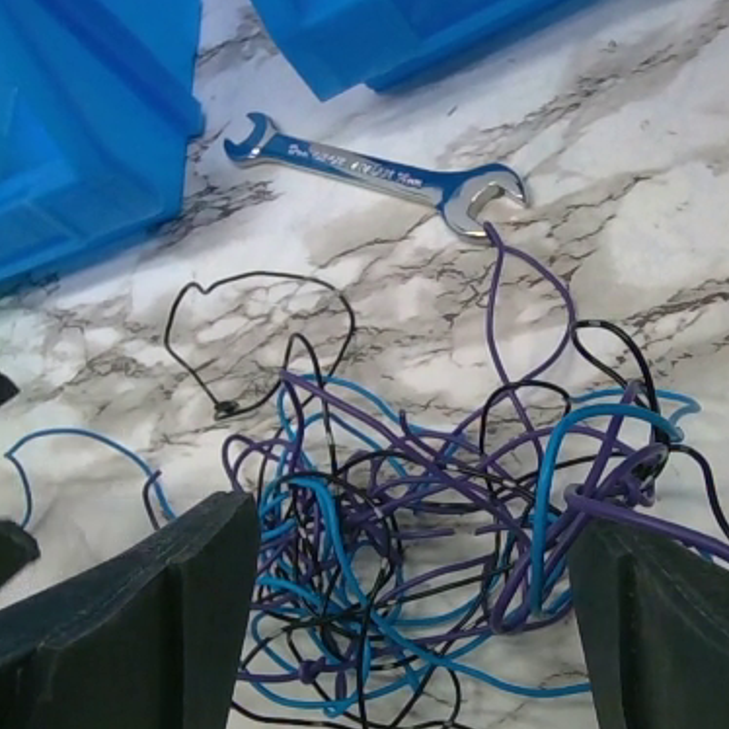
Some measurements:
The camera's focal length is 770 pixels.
> How far is it from the fingertips to the wrench seen at (460, 195)?
roughly 0.15 m
> Left of the end effector or right of it, where's the larger bin seen at (4, 108)?
left
> Am I, at my fingertips, closer than 0.09 m to the small bin seen at (373, 10)? True or false?
false
> From the fingertips, how far forward (along the gripper axis) is the larger bin seen at (4, 108)?
roughly 0.31 m
